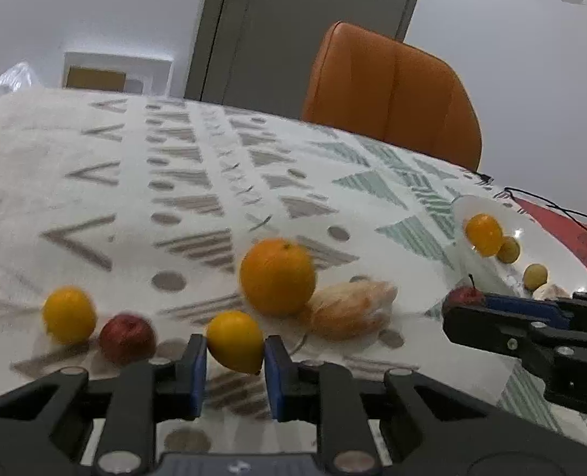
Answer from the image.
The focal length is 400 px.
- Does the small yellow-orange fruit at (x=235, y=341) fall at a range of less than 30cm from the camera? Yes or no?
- yes
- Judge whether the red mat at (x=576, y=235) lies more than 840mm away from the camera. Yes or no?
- no
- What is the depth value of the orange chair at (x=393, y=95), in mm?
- 819mm
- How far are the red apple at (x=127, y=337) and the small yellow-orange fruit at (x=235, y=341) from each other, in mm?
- 47mm
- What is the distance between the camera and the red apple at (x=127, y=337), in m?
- 0.149m
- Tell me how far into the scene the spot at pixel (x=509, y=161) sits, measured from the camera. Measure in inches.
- 43.9in
